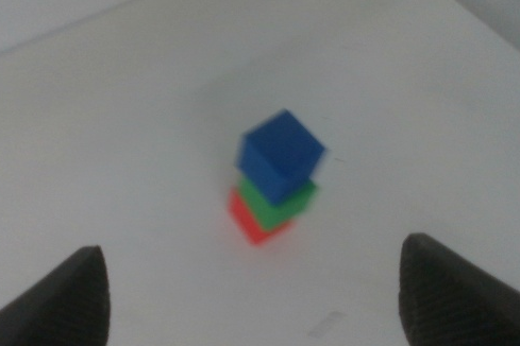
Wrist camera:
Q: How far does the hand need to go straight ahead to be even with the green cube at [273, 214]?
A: 11in
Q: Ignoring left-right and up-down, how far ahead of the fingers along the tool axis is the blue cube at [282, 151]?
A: 10in
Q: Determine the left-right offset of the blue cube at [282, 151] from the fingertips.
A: right 1in
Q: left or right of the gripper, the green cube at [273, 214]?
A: right
